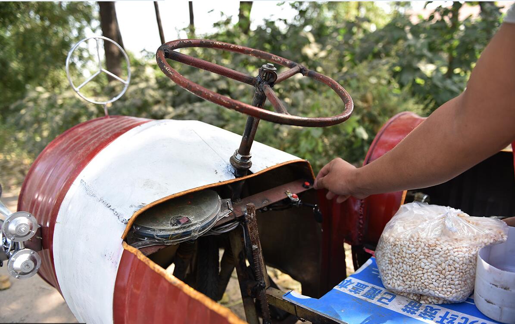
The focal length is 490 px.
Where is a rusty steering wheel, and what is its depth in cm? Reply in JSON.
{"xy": [251, 81], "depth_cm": 100.9}
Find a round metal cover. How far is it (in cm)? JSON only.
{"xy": [179, 217], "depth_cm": 99.0}
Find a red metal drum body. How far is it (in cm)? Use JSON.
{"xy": [63, 174], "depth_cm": 114.3}
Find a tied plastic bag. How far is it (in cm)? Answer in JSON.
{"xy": [434, 251], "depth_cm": 98.4}
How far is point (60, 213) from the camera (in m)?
1.064
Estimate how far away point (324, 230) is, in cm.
131.9
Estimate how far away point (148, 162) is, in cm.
104.9
